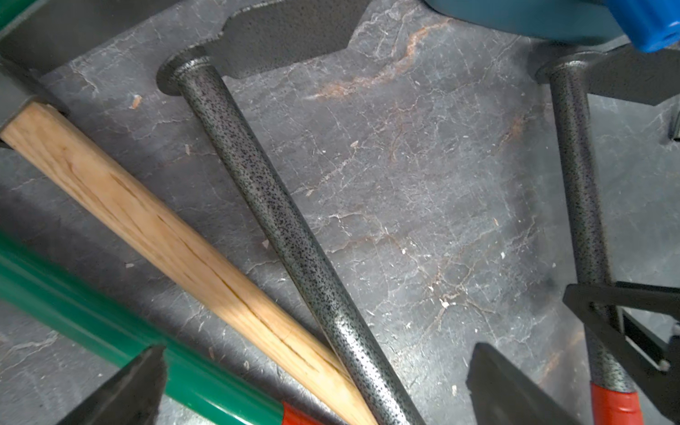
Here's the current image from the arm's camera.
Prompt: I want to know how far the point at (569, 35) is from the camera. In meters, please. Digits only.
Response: 0.269

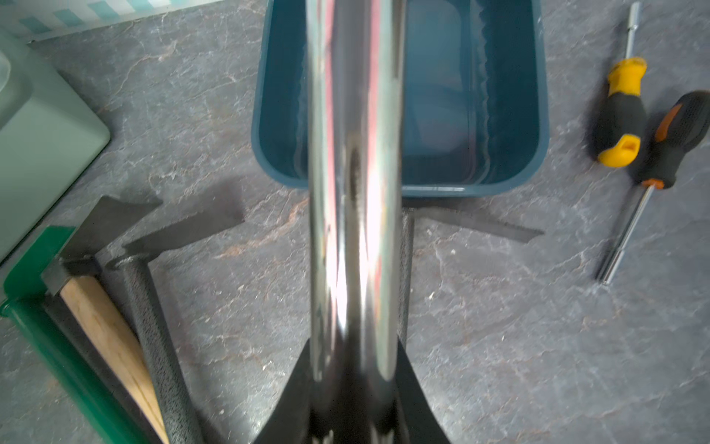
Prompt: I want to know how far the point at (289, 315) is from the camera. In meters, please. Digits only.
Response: 0.265

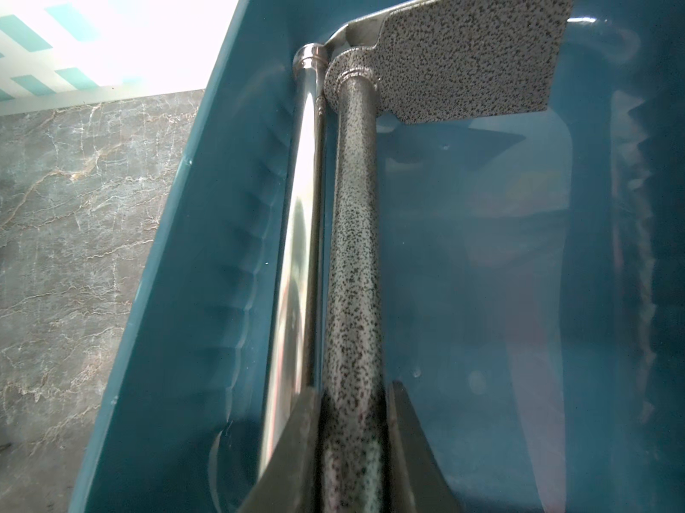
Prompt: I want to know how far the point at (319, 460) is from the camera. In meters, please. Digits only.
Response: 0.067

